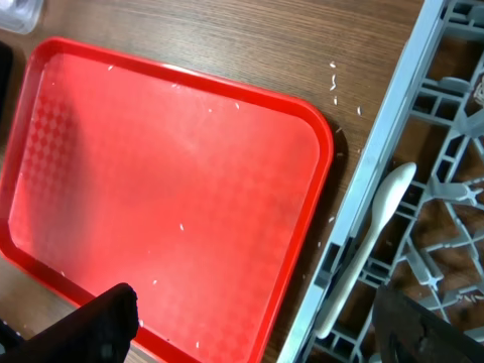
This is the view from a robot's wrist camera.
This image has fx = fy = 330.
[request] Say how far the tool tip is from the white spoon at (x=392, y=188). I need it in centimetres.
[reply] Close to 18.0 cm.
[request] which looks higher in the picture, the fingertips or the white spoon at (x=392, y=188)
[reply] The white spoon at (x=392, y=188) is higher in the picture.
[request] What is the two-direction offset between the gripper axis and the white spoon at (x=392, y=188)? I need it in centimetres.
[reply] It's 10.1 cm to the right and 3.3 cm down in the gripper's frame.
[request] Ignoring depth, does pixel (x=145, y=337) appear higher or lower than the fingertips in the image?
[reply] Pixel (x=145, y=337) is lower in the image.
